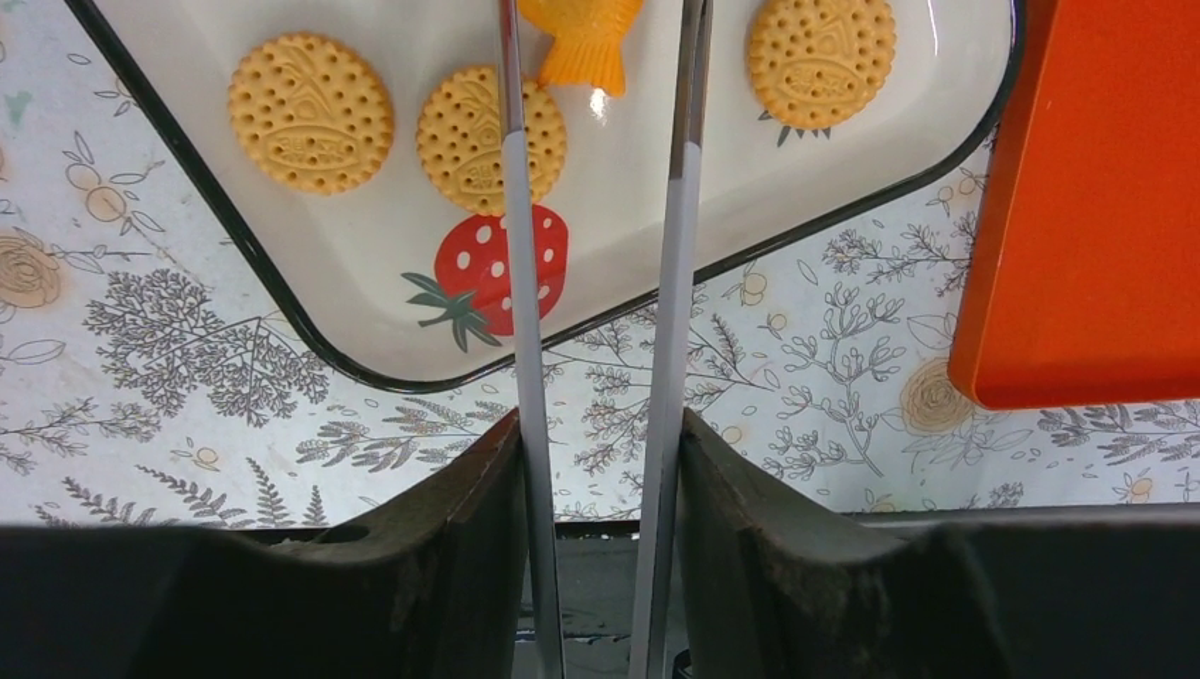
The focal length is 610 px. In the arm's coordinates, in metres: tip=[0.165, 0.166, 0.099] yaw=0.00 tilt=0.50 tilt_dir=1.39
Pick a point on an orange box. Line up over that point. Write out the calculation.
Orange box: pixel (1081, 300)
Where the gripper would land: (583, 307)
Error right in the picture ≈ 0.214 m
Error up in the picture ≈ -0.008 m
Picture right, in the arm's axes = (cos(yaw), sin(yaw)) = (cos(0.00), sin(0.00)) = (1.000, 0.000)
Picture up, in the arm's axes = (-sin(yaw), cos(yaw)) = (0.000, 1.000)
Move = error right · picture right + error up · picture up = 0.214 · (1.000, 0.000) + (-0.008) · (0.000, 1.000) = (0.214, -0.008) m
New position = tip + move = (0.165, 0.166) + (0.214, -0.008) = (0.379, 0.158) m
Distance to move = √(0.214² + (-0.008)²) = 0.214 m
Lined up before moving (within 0.02 m)? 0.214 ≥ 0.02, so no
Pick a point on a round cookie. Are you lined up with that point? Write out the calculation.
Round cookie: pixel (310, 105)
Where the gripper would land: (583, 307)
Error right in the picture ≈ -0.083 m
Error up in the picture ≈ 0.072 m
Picture right, in the arm's axes = (cos(yaw), sin(yaw)) = (cos(0.00), sin(0.00)) = (1.000, 0.000)
Picture up, in the arm's axes = (-sin(yaw), cos(yaw)) = (0.000, 1.000)
Move = error right · picture right + error up · picture up = -0.083 · (1.000, 0.000) + 0.072 · (0.000, 1.000) = (-0.083, 0.072) m
New position = tip + move = (0.165, 0.166) + (-0.083, 0.072) = (0.082, 0.238) m
Distance to move = √((-0.083)² + 0.072²) = 0.110 m
Lined up (within 0.02 m)? 0.110 ≥ 0.02, so no
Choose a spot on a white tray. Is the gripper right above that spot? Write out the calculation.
White tray: pixel (331, 248)
Where the gripper would land: (583, 307)
Error right in the picture ≈ -0.089 m
Error up in the picture ≈ 0.025 m
Picture right, in the arm's axes = (cos(yaw), sin(yaw)) = (cos(0.00), sin(0.00)) = (1.000, 0.000)
Picture up, in the arm's axes = (-sin(yaw), cos(yaw)) = (0.000, 1.000)
Move = error right · picture right + error up · picture up = -0.089 · (1.000, 0.000) + 0.025 · (0.000, 1.000) = (-0.089, 0.025) m
New position = tip + move = (0.165, 0.166) + (-0.089, 0.025) = (0.076, 0.191) m
Distance to move = √((-0.089)² + 0.025²) = 0.092 m
Lined up (within 0.02 m)? 0.092 ≥ 0.02, so no
